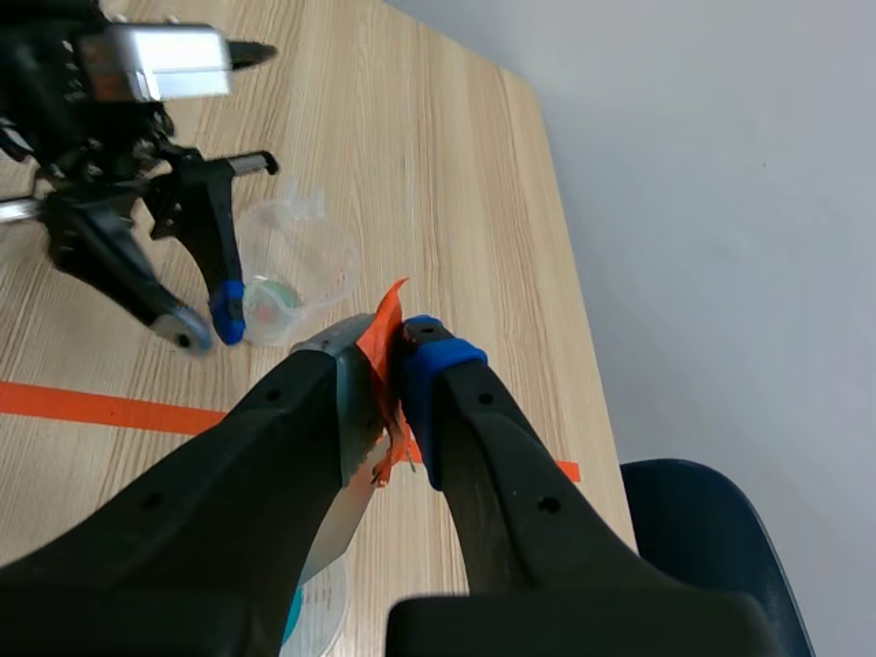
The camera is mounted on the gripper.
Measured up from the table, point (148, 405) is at 0.0 centimetres.
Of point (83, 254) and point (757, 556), point (757, 556) is lower.
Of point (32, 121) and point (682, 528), point (32, 121) is higher.
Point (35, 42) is 20.3 centimetres above the table.
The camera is 40.2 centimetres above the table.
